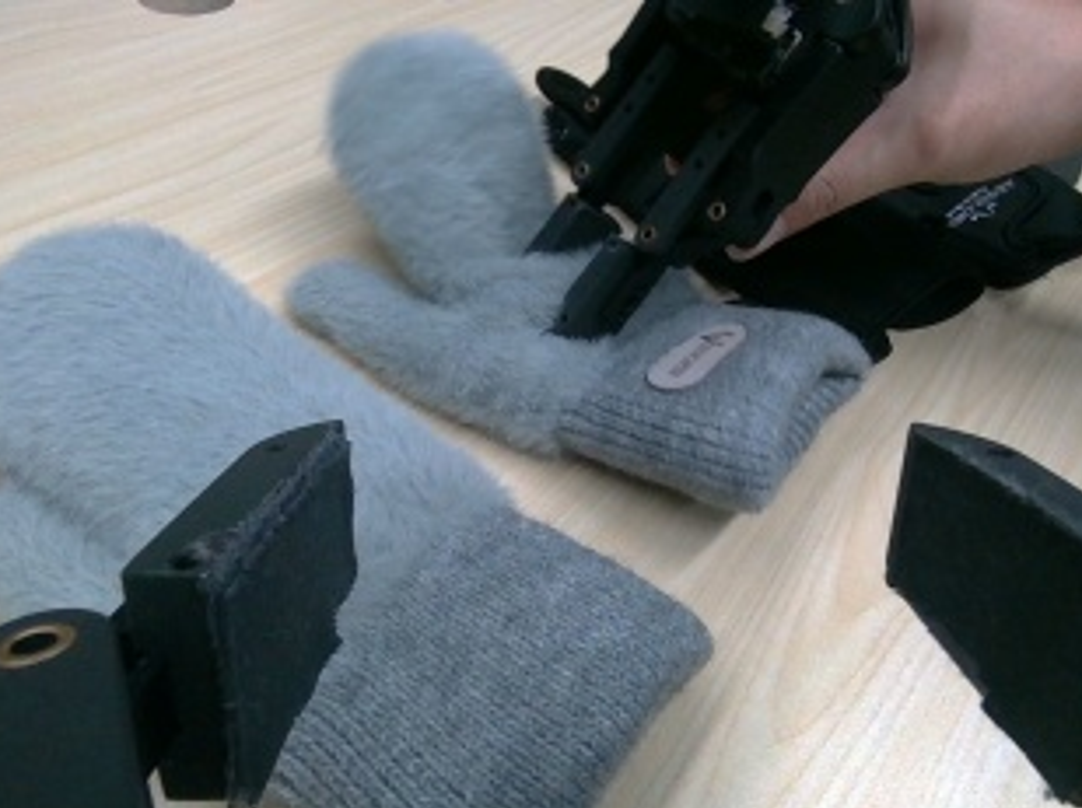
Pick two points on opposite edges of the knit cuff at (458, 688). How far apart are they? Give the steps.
Actual size ~ 5.8 cm
Edges: (369, 622), (596, 792)
Size in pixels = sqrt((596 - 369)**2 + (792 - 622)**2) = 284 px
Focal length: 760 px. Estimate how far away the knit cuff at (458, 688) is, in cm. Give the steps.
Depth = focal length * actual size / size in pixels = 760 * 5.8 / 284 = 15.5 cm
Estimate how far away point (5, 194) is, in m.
0.28
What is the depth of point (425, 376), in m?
0.24
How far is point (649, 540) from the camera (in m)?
0.22
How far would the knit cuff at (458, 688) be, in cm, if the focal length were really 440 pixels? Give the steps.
Depth = focal length * actual size / size in pixels = 440 * 5.8 / 284 = 9.0 cm
